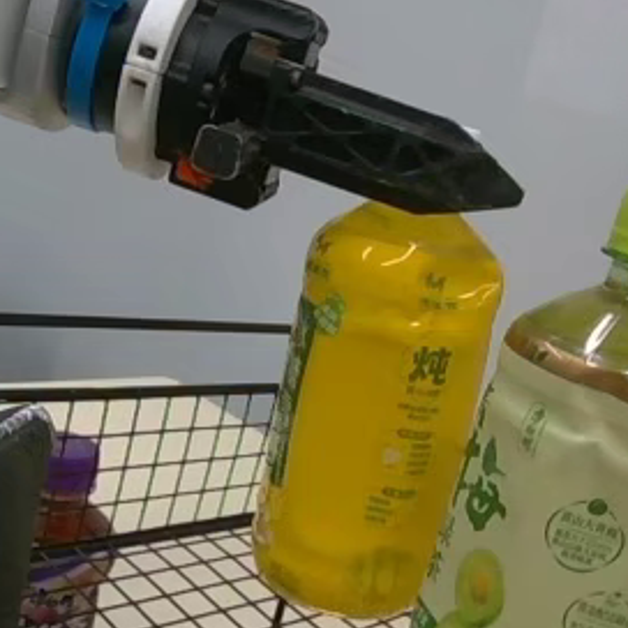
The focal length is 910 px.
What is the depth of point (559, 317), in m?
0.220
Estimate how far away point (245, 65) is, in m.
0.249
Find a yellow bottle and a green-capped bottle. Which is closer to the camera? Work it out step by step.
Yellow bottle: at (384, 375), depth ≈ 24.8 cm
Green-capped bottle: at (562, 555), depth ≈ 20.5 cm
Depths: 20.5 < 24.8
Answer: green-capped bottle
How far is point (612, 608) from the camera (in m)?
0.205
